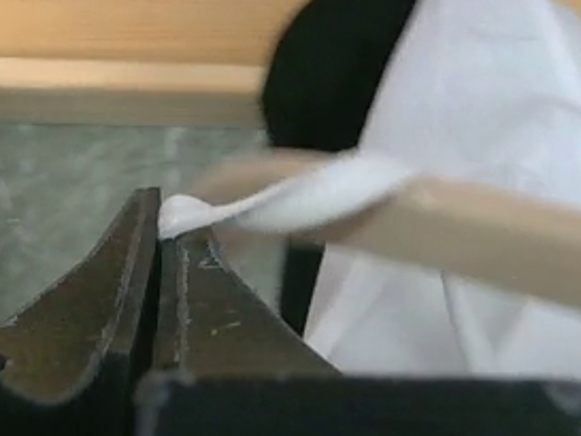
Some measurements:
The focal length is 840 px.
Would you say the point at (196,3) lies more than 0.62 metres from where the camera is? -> no
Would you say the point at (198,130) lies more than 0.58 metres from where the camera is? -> no
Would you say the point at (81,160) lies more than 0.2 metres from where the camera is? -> yes
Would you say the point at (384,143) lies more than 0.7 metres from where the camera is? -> no
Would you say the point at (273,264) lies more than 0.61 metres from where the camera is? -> no
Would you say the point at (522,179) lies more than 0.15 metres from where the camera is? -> yes
